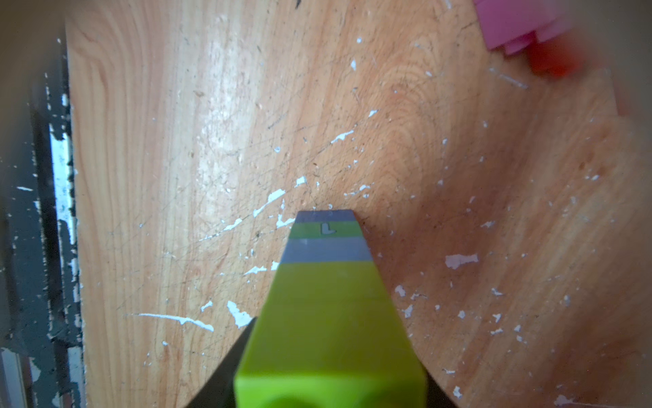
measured distance the point at 498,201 to the pink brick at pixel 511,24:
7.9cm
measured distance the point at 435,92 to the point at 388,86:
2.4cm
measured distance the point at 438,20 to the point at 76,16:
17.2cm
measured distance the point at 316,211 to the point at 525,346:
16.8cm
camera depth of the pink brick at pixel 511,24:
9.1cm
